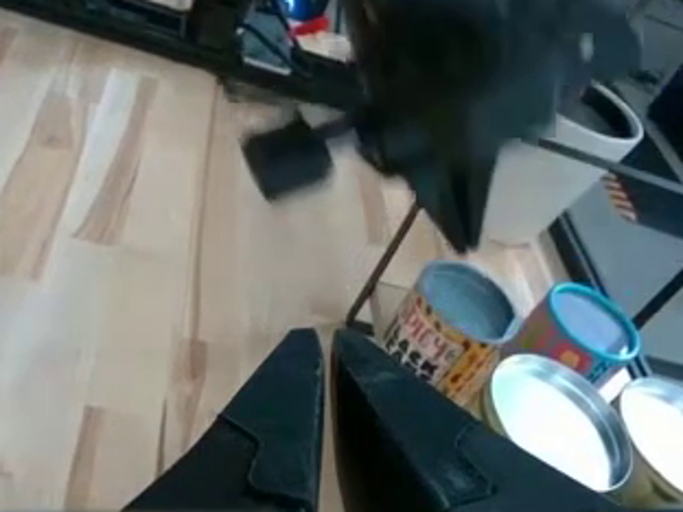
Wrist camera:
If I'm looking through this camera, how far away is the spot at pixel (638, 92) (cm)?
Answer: 370.3
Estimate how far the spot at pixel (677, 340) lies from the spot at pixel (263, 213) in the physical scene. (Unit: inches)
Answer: 82.5
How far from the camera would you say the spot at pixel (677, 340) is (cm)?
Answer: 233.0
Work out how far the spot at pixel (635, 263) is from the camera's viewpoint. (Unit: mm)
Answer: 2587
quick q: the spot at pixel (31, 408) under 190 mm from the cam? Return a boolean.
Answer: false
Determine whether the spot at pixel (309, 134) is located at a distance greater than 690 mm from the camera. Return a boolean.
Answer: false
